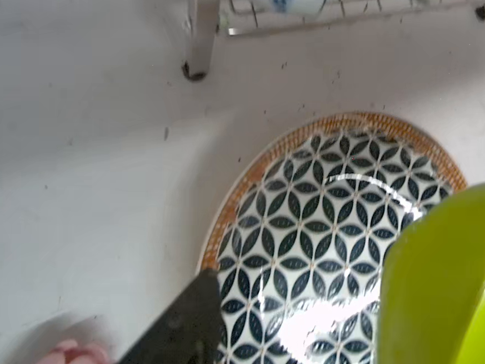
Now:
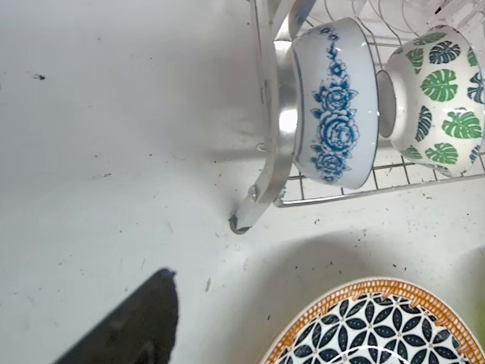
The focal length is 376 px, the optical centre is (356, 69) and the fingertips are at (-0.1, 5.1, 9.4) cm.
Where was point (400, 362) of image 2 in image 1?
[379, 189]
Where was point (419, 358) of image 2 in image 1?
[398, 183]
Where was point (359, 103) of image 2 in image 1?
out of view
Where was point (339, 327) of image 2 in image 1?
[312, 161]
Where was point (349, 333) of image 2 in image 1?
[325, 167]
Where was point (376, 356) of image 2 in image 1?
[355, 185]
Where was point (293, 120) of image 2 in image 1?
out of view
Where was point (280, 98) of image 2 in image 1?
out of view
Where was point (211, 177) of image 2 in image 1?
[154, 22]
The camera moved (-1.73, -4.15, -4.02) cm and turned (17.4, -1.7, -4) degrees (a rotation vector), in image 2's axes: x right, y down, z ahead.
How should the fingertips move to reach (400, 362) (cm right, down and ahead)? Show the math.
Same point in image 1: (379, 189)
Lens distortion: small, but non-square pixels can throw off triangulation
Estimated depth ~ 28.7 cm
Right of the camera ~ 3.3 cm
Down from the camera ~ 21.0 cm
Offset = (right, down, depth) - fingertips = (3.3, 21.0, 28.7) - (-0.1, 5.1, 9.4) = (3.4, 15.9, 19.3) cm
Between the fingers? no
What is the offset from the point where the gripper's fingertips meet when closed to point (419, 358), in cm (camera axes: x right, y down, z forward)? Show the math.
Same point in image 1: (398, 183)
Lens distortion: small, but non-square pixels can throw off triangulation
Estimated depth ~ 29.1 cm
Right of the camera ~ 4.9 cm
Down from the camera ~ 20.9 cm
Offset = (right, down, depth) - fingertips = (4.9, 20.9, 29.1) - (-0.1, 5.1, 9.4) = (5.0, 15.8, 19.7) cm
Between the fingers? no
